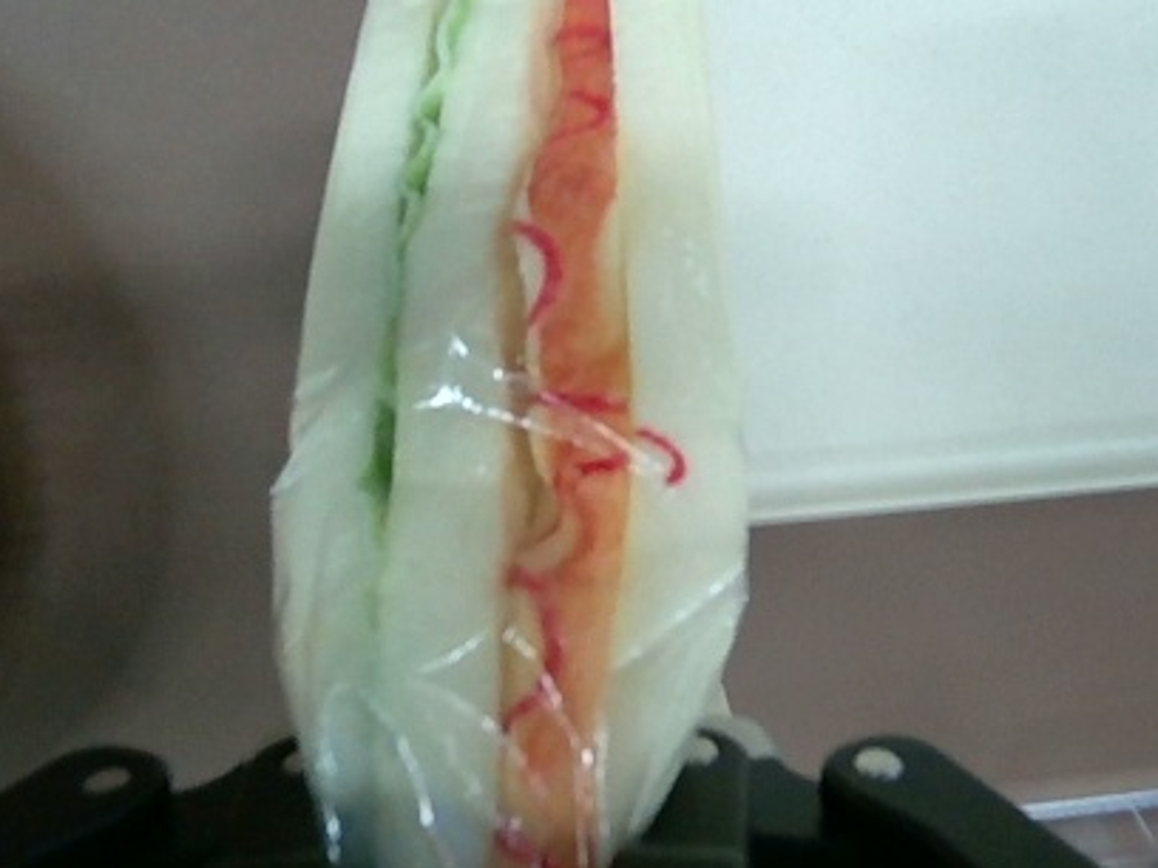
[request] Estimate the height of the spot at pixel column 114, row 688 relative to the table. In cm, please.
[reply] ~0.0 centimeters.
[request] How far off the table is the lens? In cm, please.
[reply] ~33.0 centimeters.
